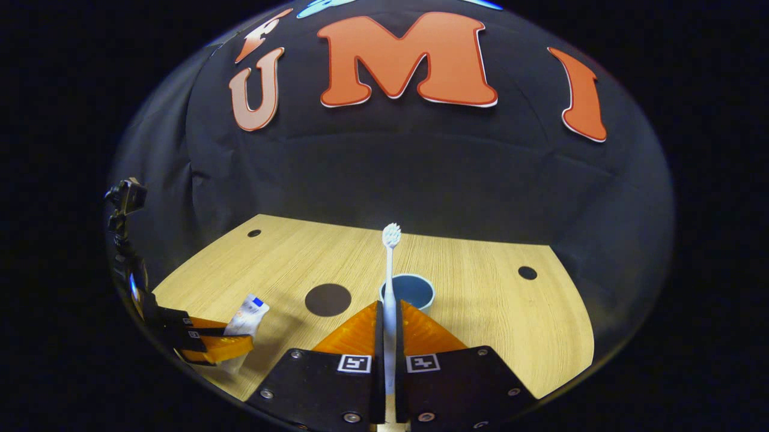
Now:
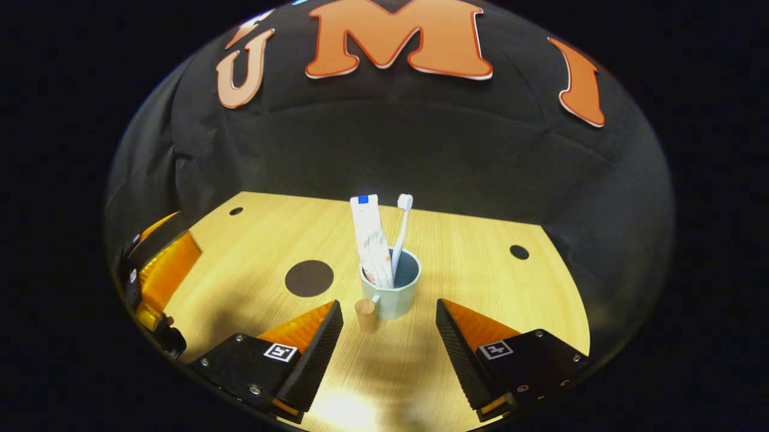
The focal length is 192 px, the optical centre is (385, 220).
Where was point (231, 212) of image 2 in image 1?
[249, 234]
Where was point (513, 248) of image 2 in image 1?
[521, 269]
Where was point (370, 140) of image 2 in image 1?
[385, 170]
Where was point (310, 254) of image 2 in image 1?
[328, 278]
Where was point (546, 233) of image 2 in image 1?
[554, 252]
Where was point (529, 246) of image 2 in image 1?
[537, 266]
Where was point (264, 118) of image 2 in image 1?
[281, 145]
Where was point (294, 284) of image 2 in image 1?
[313, 305]
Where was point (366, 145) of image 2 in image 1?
[380, 175]
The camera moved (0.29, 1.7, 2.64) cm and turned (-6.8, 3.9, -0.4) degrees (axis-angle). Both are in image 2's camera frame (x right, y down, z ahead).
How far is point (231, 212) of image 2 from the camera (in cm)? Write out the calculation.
In image 1: (249, 234)
Lens distortion: too large to triangulate
Depth by eye ≈ 53.4 cm
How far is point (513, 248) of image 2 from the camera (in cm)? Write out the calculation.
In image 1: (521, 269)
Lens distortion: too large to triangulate
Depth by eye ≈ 40.6 cm
